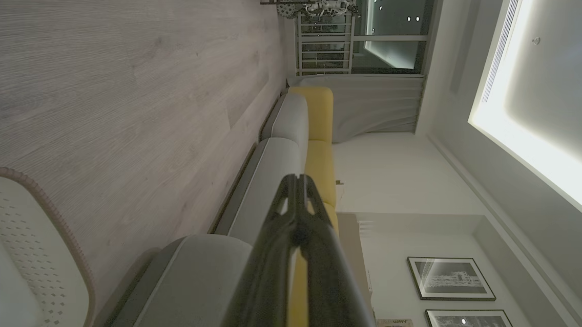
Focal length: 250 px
Q: Please tell me the depth of point (497,22) as seen from the camera.
[A] 2.6 meters
[B] 1.4 meters
[C] 8.6 meters
[D] 4.7 meters
A: A
Q: Please tell me the depth of point (277,57) as seen from the camera.
[A] 6.1 meters
[B] 13.3 meters
[C] 1.3 meters
[D] 2.8 meters
A: D
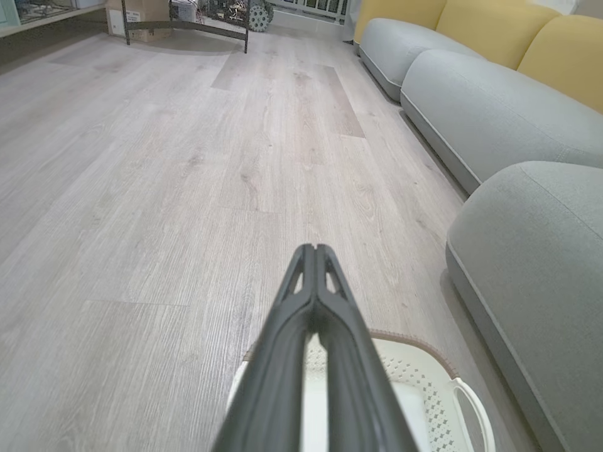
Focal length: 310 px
Q: Please tell me the depth of point (126,324) as seen from the camera.
[A] 1.6 meters
[B] 1.0 meters
[C] 0.6 meters
A: C
Q: Please tell me the depth of point (215,164) as seen from the camera.
[A] 1.0 meters
[B] 0.7 meters
A: A
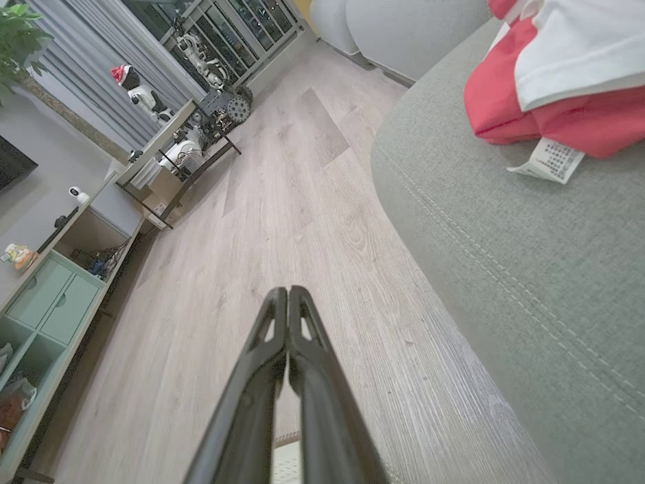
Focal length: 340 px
Q: Please tell me the depth of point (191,231) as seen from the camera.
[A] 2.0 meters
[B] 1.2 meters
A: A
Q: Please tell me the depth of point (6,447) as seen from the camera.
[A] 1.2 meters
[B] 3.9 meters
[C] 2.1 meters
[D] 0.6 meters
A: A
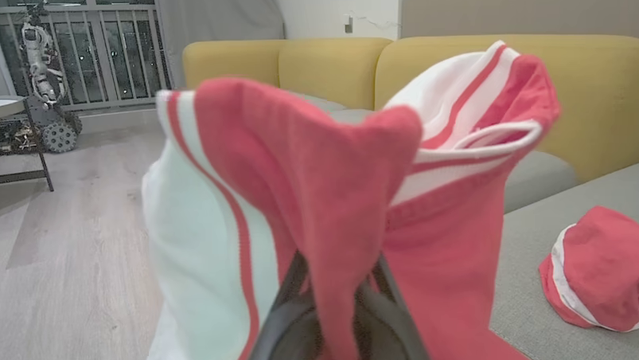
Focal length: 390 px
Q: Please tell me the depth of point (42,112) as seen from the camera.
[A] 1.8 meters
[B] 2.7 meters
A: B
Q: Please tell me the depth of point (29,330) as seen from the camera.
[A] 1.0 meters
[B] 0.6 meters
A: A
